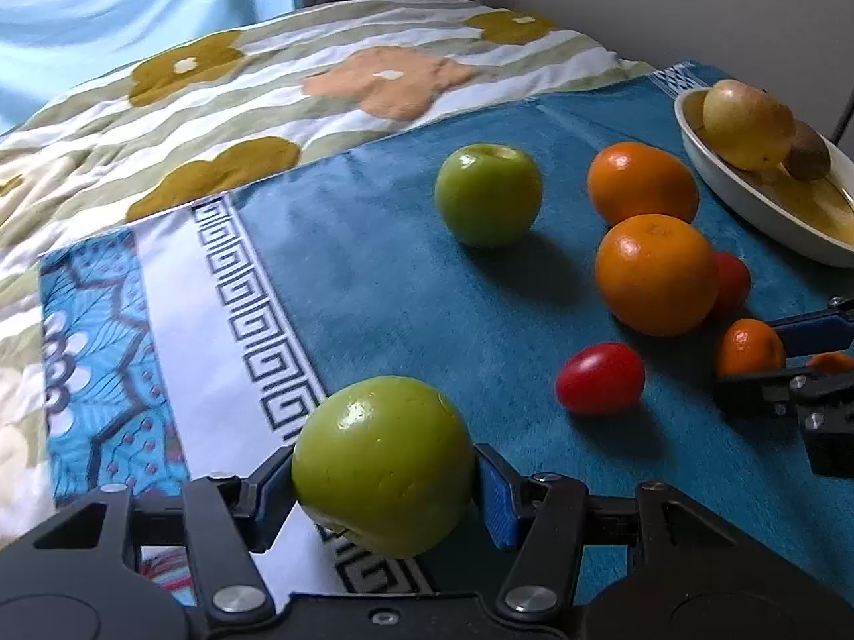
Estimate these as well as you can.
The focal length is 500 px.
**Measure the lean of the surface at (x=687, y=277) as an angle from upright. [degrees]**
52

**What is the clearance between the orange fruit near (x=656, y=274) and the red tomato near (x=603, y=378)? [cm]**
2.0

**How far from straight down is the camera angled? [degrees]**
39

